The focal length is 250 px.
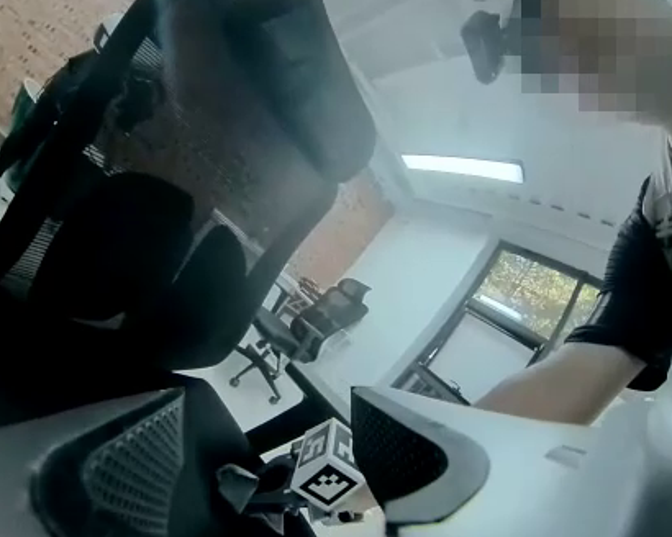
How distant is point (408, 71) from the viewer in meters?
1.870

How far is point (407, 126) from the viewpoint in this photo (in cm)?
244.2

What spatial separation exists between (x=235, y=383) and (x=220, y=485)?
4.766ft

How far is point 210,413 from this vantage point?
0.393m

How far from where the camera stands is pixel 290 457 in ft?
1.030

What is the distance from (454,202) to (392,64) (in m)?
1.764

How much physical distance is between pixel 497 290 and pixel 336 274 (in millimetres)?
1917

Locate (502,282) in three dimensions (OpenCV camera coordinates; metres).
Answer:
(1.798, 0.140, 2.559)

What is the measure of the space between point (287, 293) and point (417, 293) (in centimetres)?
142.9

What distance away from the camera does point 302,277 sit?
308.8cm

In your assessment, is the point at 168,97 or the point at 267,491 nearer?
the point at 168,97

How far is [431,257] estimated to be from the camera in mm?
2877

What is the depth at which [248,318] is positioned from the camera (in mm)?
473

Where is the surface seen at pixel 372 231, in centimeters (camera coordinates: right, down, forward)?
(51.5, -50.9, 349.0)

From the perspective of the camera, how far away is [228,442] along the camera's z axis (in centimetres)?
36.4

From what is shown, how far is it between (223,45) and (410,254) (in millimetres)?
3007

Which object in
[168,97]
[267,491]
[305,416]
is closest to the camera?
[168,97]

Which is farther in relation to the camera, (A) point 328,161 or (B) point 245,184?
(A) point 328,161

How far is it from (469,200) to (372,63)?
6.035 feet

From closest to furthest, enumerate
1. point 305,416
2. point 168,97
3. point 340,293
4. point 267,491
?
point 168,97
point 267,491
point 305,416
point 340,293

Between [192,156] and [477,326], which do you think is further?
[477,326]

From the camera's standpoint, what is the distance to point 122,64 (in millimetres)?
152

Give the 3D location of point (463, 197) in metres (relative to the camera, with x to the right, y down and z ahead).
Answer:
(1.552, -0.846, 2.927)
